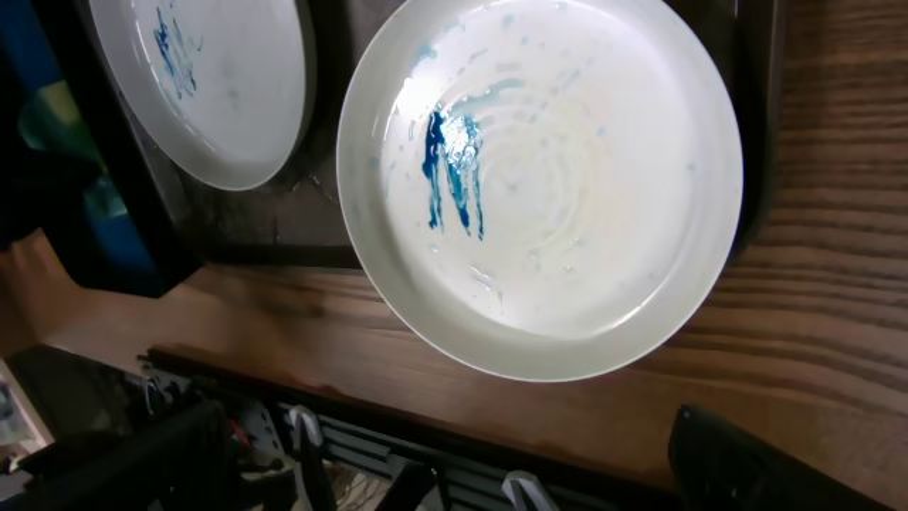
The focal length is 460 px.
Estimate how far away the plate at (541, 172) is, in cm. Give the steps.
True span ≈ 18.4 cm
Edge pixels: (339, 190), (741, 190)
Apparent span = 741 - 339 = 402 px
Depth = focal length · true span / apparent span = 460 · 18.4 / 402 = 21.1 cm
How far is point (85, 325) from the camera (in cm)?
61.8
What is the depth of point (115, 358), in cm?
61.6
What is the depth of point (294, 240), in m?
0.331
